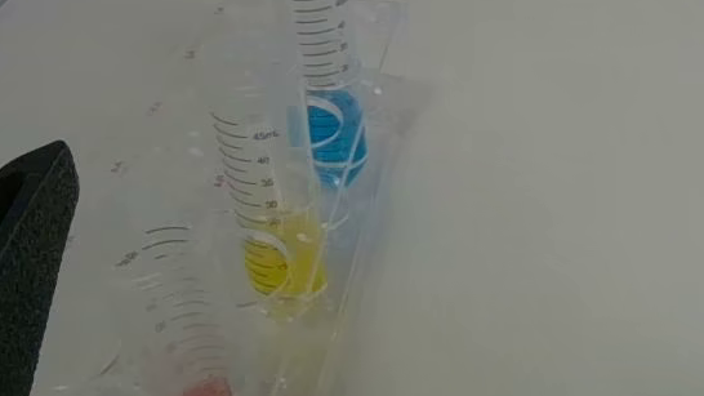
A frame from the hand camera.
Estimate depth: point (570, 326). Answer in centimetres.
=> 32.9 cm
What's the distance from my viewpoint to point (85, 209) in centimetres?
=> 37.0 cm
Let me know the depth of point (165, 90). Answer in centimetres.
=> 44.0 cm
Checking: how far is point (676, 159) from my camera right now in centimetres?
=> 40.7 cm
